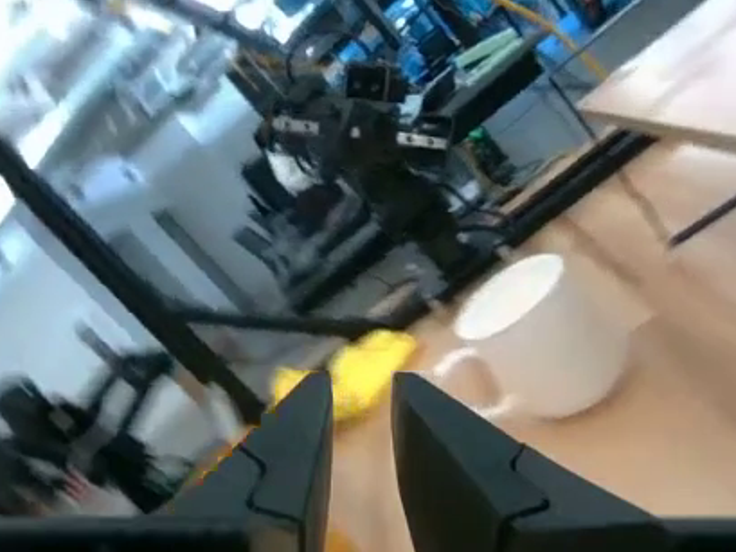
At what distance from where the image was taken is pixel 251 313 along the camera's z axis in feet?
2.622

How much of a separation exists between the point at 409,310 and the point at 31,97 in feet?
13.422

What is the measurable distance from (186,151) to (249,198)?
600 millimetres

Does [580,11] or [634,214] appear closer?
[634,214]

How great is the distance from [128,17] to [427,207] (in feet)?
14.248

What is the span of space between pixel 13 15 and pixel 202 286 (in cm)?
218.1

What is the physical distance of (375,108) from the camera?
0.593 meters

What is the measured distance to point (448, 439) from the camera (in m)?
0.080

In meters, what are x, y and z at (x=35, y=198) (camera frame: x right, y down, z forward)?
(-0.442, -0.103, 0.738)

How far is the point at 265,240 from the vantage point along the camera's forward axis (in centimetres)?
460.9

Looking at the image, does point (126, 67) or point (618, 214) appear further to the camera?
point (126, 67)

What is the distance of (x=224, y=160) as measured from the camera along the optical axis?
178.07 inches

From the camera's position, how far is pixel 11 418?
2.911ft

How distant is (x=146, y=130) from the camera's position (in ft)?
14.297

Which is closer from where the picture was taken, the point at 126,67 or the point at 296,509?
the point at 296,509

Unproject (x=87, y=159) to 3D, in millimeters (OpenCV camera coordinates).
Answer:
(-2118, -883, 4239)

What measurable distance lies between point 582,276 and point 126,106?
4449 millimetres

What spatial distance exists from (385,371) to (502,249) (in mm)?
213

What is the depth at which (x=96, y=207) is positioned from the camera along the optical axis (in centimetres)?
424.8

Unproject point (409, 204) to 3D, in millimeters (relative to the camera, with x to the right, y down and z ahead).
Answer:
(49, -88, 731)

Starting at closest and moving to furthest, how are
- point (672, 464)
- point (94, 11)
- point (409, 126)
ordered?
point (672, 464) → point (409, 126) → point (94, 11)

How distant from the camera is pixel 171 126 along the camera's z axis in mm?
4410

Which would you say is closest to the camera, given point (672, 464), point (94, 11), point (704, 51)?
point (672, 464)
